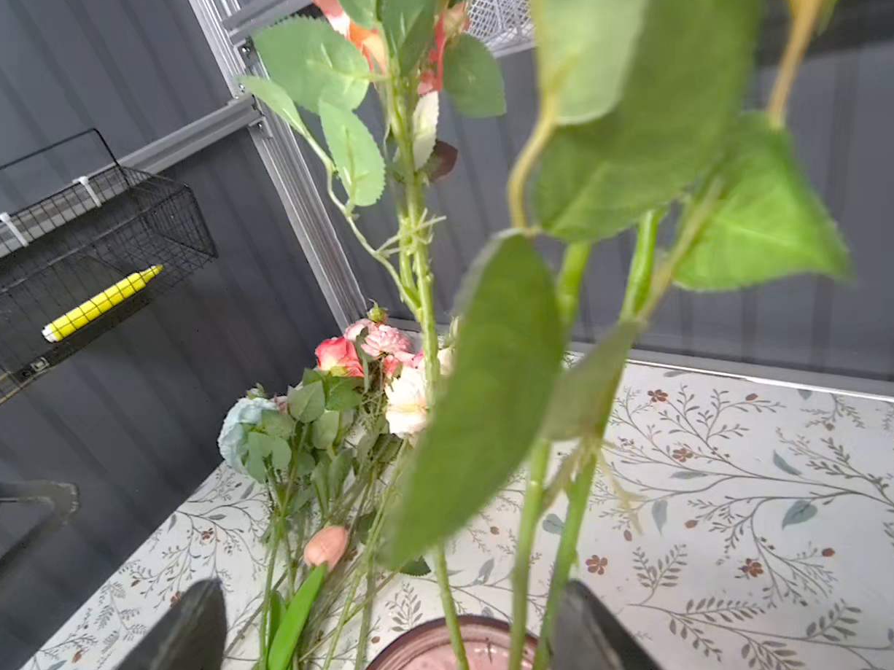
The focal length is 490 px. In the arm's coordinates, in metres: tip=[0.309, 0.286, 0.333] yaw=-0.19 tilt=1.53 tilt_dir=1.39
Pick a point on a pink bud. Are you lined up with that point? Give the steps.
Pink bud: pixel (324, 550)
Where the gripper would land if lowered vertically: below the picture
Error right in the picture ≈ -0.159 m
Error up in the picture ≈ 0.259 m
Picture right, in the arm's axes = (cos(yaw), sin(yaw)) = (cos(-0.19), sin(-0.19)) = (0.982, -0.189)
Picture up, in the arm's axes = (-sin(yaw), cos(yaw)) = (0.189, 0.982)
Move = error right × picture right + error up × picture up = -0.159 × (0.982, -0.189) + 0.259 × (0.189, 0.982) = (-0.107, 0.284) m
Goal = tip + move = (0.309, 0.286) + (-0.107, 0.284) = (0.202, 0.570) m
Length of the move = √((-0.107)² + 0.284²) = 0.303 m
Lined up (within 0.02 m)? 0.303 ≥ 0.02, so no
